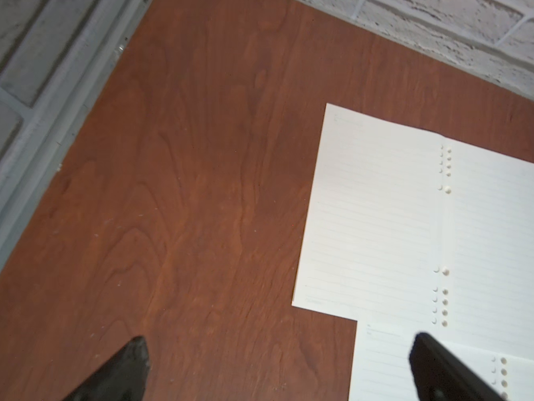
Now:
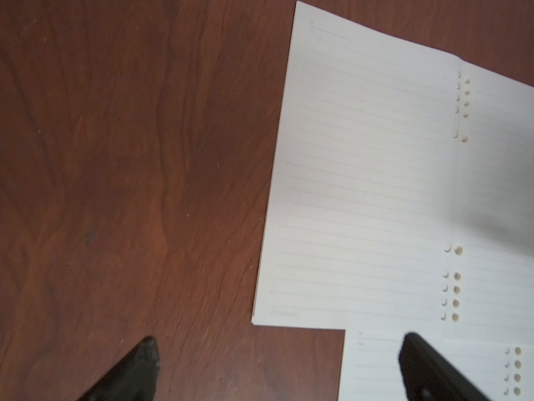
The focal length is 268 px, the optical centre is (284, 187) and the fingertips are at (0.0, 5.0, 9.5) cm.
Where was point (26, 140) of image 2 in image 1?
[172, 183]
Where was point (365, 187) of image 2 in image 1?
[371, 221]
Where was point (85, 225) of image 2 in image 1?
[197, 232]
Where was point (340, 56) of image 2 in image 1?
[354, 135]
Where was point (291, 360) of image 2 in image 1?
[317, 336]
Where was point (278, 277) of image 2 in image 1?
[310, 276]
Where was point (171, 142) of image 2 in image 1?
[247, 187]
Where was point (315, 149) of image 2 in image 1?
[337, 194]
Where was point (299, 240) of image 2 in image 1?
[324, 253]
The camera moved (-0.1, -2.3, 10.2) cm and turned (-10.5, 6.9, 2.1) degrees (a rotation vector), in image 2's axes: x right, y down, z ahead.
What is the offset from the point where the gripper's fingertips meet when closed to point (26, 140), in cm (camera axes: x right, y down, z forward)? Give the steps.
Same point in image 1: (172, 183)
Lens distortion: small
Corrected for the turn = (172, 183) rotated by (10.5, -6.9, -2.1) degrees = (128, 136)
Disparity in x = 128 - 26 = 102 px
Pixels from centre = 128 - 284 = -156 px
Depth = (focal length * move right - pixels from centre * move ahead) / disparity = (268 * (-0.1) - (-156) * 10.2) / 102 = (-26.8 - (-1591.2)) / 102 = 1564.4 / 102 = 15.3 cm
Right of the camera: about -14.8 cm
Down from the camera: about -2.5 cm
From the fingertips = (right, down, depth) - fingertips = (-14.8, -2.5, 15.3) - (0.0, 5.0, 9.5) = (-14.8, -7.5, 5.8) cm
Would closing now pinch that exact spot? no
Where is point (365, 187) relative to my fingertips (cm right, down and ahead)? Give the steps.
Same point in image 1: (371, 221)
Lens distortion: small
Corrected for the turn = (371, 221) rotated by (10.5, -6.9, -2.1) degrees = (336, 169)
Disparity in x = 336 - 365 = -29 px
Pixels from centre = 336 - 284 = 52 px
Depth = (focal length * move right - pixels from centre * move ahead) / disparity = (268 * (-0.1) - 52 * 10.2) / (-29) = (-26.8 - 530.4) / (-29) = -557.2 / (-29) = 19.2 cm
Right of the camera = (x - centre x) * depth / focal length = (365 - 284) * 19.2 / 268 = 5.8 cm
Down from the camera = (y - centre y) * depth / focal length = (187 - 187) * 19.2 / 268 = 0.0 cm
From the fingertips = (right, down, depth) - fingertips = (5.8, 0.0, 19.2) - (0.0, 5.0, 9.5) = (5.8, -5.0, 9.7) cm
Would closing now pinch that exact spot? no
